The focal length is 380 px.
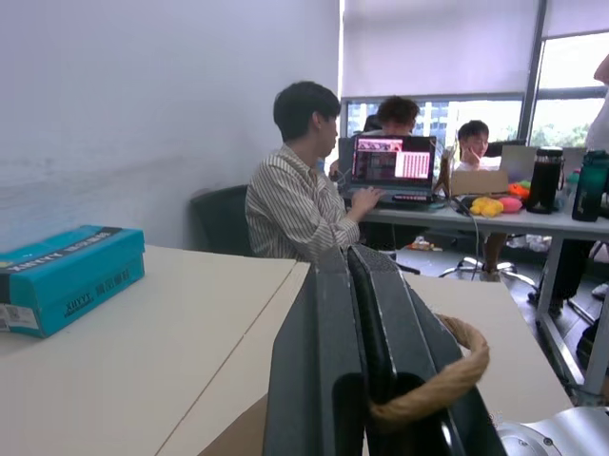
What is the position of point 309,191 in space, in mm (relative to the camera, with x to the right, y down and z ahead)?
(24, -118, 1129)

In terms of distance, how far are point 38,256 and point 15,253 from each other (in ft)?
0.183

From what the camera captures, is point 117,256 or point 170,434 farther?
point 117,256

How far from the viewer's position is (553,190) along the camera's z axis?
1236 millimetres

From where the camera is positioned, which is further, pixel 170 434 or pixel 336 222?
pixel 336 222

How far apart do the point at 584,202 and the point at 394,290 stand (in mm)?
1389

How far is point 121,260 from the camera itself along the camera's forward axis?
28.41 inches

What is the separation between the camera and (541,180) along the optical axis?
4.091 feet

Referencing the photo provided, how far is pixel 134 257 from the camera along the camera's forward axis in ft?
2.488

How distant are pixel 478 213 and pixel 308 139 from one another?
2.188 ft

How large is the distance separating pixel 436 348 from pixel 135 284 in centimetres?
76.8

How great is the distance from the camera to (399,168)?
1.646 m

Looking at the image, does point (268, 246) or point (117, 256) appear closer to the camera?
point (117, 256)

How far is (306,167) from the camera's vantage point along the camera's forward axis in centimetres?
113.6

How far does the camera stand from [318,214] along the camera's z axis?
1.074 meters

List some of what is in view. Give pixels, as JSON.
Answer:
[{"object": "rope", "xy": [439, 385]}]

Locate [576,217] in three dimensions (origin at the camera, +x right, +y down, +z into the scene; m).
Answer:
(0.887, -0.044, 1.186)

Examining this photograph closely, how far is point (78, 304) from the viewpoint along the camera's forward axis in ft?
2.041
